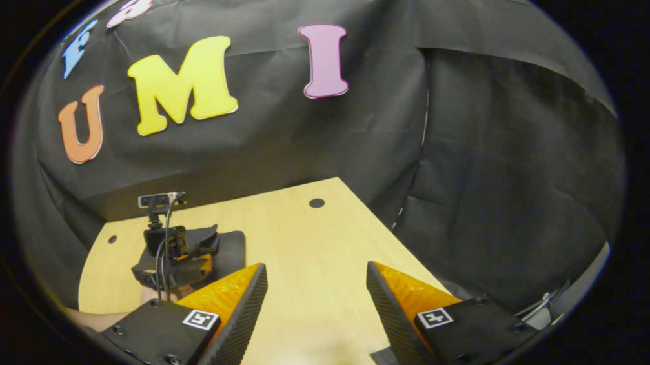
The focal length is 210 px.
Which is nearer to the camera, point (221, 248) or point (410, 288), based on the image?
point (410, 288)

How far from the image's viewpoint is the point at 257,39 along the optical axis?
1.582 feet

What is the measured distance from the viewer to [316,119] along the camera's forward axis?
679mm

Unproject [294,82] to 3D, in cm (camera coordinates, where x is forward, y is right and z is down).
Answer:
(58.6, -9.6, -36.0)

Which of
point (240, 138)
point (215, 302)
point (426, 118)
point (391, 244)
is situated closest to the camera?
point (215, 302)

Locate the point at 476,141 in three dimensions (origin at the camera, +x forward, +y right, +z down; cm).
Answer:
(63.1, 58.7, -17.8)

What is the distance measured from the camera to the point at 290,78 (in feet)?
1.891

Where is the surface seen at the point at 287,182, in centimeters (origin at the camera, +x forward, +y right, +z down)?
(77.6, -14.2, -0.1)

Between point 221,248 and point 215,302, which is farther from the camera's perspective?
point 221,248

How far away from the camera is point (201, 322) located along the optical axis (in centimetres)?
5.6

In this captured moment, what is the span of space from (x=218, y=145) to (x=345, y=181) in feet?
1.695

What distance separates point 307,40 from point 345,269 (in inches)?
29.91

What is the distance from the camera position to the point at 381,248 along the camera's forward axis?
1.603 feet

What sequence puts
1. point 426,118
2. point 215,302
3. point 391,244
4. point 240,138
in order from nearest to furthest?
point 215,302 → point 391,244 → point 240,138 → point 426,118

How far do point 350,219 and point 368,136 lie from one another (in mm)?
380

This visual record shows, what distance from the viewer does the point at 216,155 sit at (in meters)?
0.626

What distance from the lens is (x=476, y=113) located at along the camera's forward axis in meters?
0.586

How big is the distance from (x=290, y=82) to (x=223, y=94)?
0.714 feet

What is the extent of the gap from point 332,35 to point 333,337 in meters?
0.918

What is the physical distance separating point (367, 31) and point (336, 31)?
0.405ft

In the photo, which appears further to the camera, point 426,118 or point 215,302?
point 426,118

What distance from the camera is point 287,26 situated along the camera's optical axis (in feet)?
1.584

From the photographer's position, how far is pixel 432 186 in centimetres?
86.8
